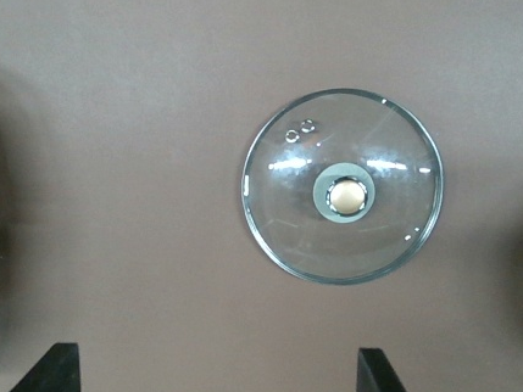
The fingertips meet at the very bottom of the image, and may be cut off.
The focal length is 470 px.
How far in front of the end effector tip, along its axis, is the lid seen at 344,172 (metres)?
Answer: 0.38m
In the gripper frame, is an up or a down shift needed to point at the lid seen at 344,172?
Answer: up
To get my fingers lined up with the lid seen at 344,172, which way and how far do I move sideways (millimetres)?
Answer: 118mm right
